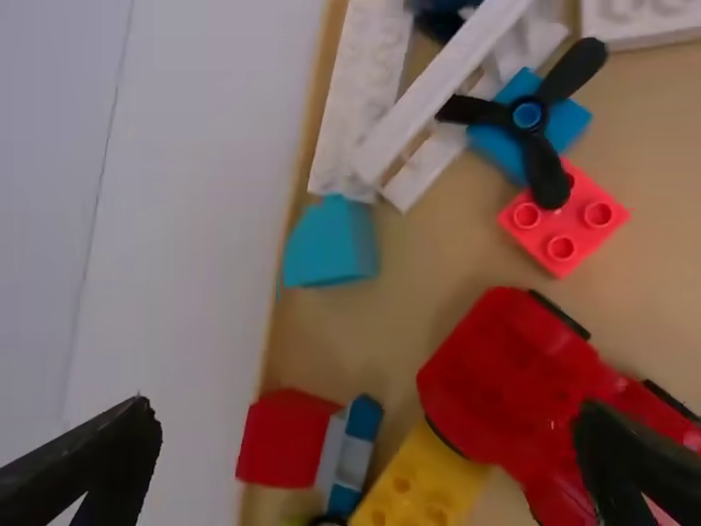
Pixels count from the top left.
The scene depth at the yellow brick at (422, 484) is 16.3 centimetres.
The distance between the lens and the black propeller at (531, 113) is 15.3 centimetres.
The depth of point (302, 151) is 20.8 centimetres.
The difference in camera distance, point (264, 317) minus point (584, 318), is 4.8 centimetres.
Relative to the camera, point (234, 389) sits at a depth of 21.7 centimetres.
Seen from the camera, point (450, 269) lies at a depth of 18.4 centimetres.
